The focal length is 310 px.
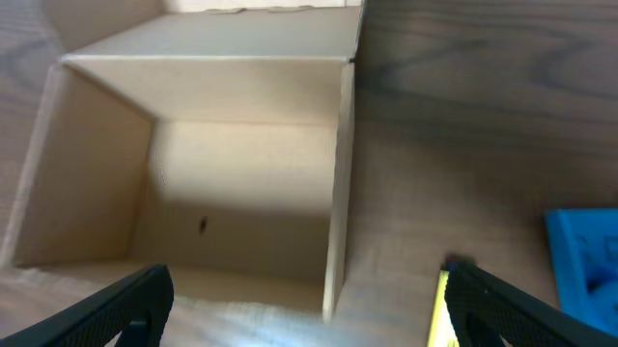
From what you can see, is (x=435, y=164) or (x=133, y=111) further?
(x=133, y=111)

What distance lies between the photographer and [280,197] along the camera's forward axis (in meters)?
0.264

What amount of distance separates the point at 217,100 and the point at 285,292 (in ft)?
0.501

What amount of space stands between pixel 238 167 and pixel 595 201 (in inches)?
10.84

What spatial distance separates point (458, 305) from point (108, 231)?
0.264 metres

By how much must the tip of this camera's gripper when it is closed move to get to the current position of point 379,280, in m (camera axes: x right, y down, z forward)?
(0.056, 0.048, 0.144)

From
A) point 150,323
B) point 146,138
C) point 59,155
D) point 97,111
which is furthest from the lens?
point 146,138

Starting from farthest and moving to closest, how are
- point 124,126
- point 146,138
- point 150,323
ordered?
point 146,138 → point 124,126 → point 150,323

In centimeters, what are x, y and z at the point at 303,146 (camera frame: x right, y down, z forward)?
(-0.2, -2.2, 26.9)

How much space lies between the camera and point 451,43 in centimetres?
26.6

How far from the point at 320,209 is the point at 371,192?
4.4 cm

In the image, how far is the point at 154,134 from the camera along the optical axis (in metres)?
0.295

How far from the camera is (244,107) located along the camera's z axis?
0.253 meters

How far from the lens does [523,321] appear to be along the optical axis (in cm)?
6.2

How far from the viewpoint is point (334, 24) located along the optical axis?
23.5 centimetres

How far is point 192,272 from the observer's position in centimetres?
24.7

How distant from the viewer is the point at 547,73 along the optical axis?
24.8 cm

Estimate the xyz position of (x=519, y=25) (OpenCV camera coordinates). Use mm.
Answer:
(178, -123, 259)

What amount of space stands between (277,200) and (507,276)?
18.1cm

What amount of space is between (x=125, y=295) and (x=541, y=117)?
292mm

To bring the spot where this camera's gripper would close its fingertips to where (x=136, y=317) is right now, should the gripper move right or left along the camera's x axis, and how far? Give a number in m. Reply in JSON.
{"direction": "left", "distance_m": 0.043}

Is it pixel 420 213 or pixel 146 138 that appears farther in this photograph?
pixel 146 138

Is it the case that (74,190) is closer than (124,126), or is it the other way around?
(74,190)

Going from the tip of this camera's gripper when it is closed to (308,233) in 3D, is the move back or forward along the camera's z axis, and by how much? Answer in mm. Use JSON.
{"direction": "forward", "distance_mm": 159}

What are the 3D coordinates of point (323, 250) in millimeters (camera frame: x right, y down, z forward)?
(14, 62, 250)

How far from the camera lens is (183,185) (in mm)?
280

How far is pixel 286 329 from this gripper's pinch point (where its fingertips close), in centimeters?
17.2
